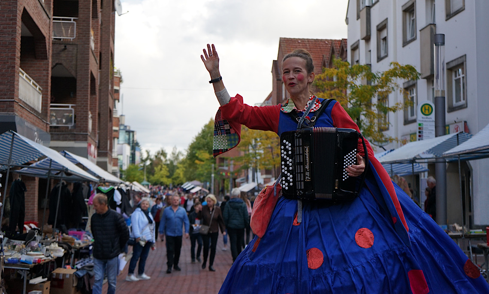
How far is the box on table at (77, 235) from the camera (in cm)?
1304.7
